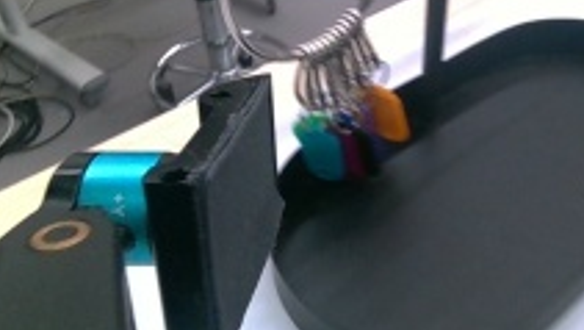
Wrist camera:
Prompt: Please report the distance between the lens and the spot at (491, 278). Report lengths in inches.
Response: 11.3 inches

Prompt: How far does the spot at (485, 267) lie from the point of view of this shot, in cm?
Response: 29.4 centimeters

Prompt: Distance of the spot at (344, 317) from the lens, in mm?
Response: 285 millimeters

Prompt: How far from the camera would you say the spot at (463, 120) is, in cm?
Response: 37.3 centimeters

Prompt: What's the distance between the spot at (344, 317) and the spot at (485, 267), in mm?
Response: 74 millimeters

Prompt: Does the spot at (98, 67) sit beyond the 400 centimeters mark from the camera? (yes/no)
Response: no

